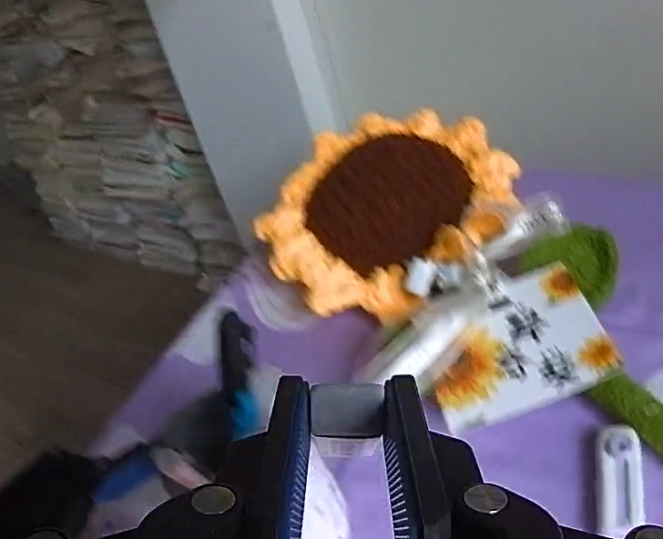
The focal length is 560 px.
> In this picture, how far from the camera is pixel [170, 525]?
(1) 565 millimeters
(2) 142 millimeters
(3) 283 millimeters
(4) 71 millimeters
(4)
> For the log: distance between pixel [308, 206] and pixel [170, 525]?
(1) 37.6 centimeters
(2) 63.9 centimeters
(1)
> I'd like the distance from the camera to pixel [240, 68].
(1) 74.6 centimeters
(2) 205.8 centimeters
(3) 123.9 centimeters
(1)
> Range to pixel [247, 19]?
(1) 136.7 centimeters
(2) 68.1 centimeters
(2)
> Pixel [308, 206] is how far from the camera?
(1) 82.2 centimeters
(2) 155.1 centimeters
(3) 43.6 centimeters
(3)
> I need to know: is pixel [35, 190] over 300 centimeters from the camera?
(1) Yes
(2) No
(2)
